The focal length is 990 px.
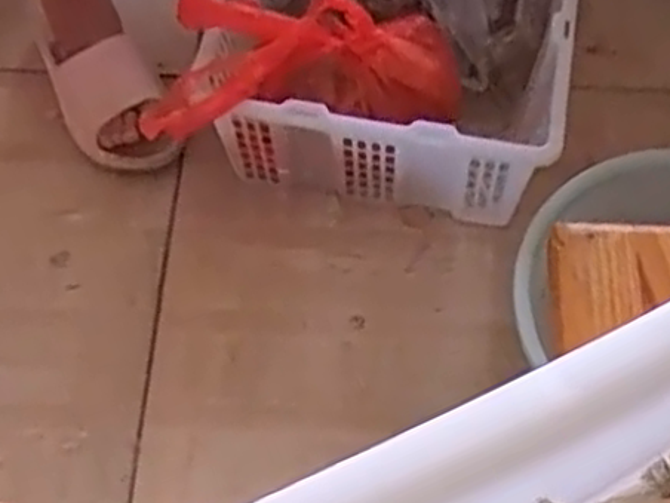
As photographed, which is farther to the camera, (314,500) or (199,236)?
(199,236)

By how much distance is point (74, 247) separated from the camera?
3.325 ft

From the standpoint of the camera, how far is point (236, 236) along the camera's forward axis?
3.311ft

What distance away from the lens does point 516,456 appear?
247 millimetres

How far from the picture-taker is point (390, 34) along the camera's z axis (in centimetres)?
97.0

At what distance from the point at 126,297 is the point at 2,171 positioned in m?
0.192

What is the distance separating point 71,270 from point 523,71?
51.5cm

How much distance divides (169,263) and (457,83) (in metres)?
0.344

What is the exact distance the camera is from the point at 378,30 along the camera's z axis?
0.958 meters

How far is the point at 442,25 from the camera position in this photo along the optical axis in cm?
101.9

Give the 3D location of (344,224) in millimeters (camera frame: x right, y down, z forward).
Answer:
(11, -27, 1015)

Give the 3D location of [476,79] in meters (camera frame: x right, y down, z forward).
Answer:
(0.152, -0.183, 1.060)

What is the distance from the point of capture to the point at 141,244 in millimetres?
1002

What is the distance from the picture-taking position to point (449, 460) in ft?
0.788

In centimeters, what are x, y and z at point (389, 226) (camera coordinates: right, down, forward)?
(5.6, -2.5, 101.4)

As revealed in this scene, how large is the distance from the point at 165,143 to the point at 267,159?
0.389ft

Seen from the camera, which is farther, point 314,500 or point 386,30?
point 386,30

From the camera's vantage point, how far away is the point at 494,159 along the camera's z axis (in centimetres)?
89.3

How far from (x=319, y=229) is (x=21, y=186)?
311 mm

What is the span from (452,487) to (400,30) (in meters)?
0.790
